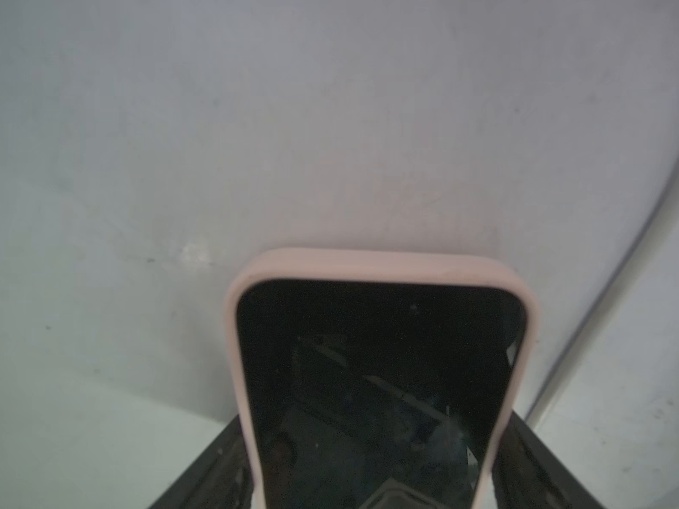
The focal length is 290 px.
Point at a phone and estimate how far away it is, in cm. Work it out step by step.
Position in the image: (378, 346)
Edge pixels: (233, 380), (519, 380)
Size in pixels = 519 - 233 = 286 px
Actual size: about 7.4 cm
Depth = focal length * actual size / size in pixels = 290 * 7.4 / 286 = 7.5 cm
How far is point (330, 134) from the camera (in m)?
0.061
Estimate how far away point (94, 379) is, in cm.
8.3
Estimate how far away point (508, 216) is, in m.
0.074
